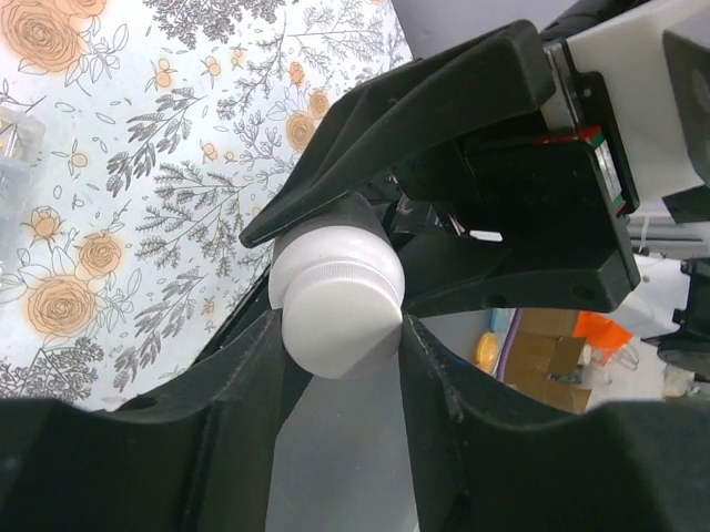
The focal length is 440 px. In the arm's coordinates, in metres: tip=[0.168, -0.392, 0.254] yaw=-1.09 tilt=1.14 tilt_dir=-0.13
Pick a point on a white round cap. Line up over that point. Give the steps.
White round cap: pixel (341, 326)
Going straight down, the gripper lands at: (342, 322)
Error right in the picture ≈ -0.011 m
Error up in the picture ≈ 0.001 m
Picture right, in the arm's axes = (cos(yaw), sin(yaw)) = (cos(-1.09), sin(-1.09)) = (0.462, -0.887)
Picture up, in the arm's axes = (-sin(yaw), cos(yaw)) = (0.887, 0.462)
Move = error right * picture right + error up * picture up = -0.011 * (0.462, -0.887) + 0.001 * (0.887, 0.462) = (-0.004, 0.010) m
New position = tip + move = (0.168, -0.392) + (-0.004, 0.010) = (0.164, -0.382) m
Length of the move = sqrt((-0.004)^2 + 0.010^2) = 0.011 m
Lined up before moving (within 0.02 m)? 0.011 < 0.02, so yes
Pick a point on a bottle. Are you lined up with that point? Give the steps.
Bottle: pixel (336, 277)
Going straight down, the gripper lands at: (342, 322)
Error right in the picture ≈ -0.015 m
Error up in the picture ≈ 0.016 m
Picture right, in the arm's axes = (cos(yaw), sin(yaw)) = (cos(-1.09), sin(-1.09)) = (0.462, -0.887)
Picture up, in the arm's axes = (-sin(yaw), cos(yaw)) = (0.887, 0.462)
Move = error right * picture right + error up * picture up = -0.015 * (0.462, -0.887) + 0.016 * (0.887, 0.462) = (0.007, 0.021) m
New position = tip + move = (0.168, -0.392) + (0.007, 0.021) = (0.175, -0.371) m
Length of the move = sqrt(0.007^2 + 0.021^2) = 0.022 m
Lined up (within 0.02 m)? 0.022 >= 0.02, so no
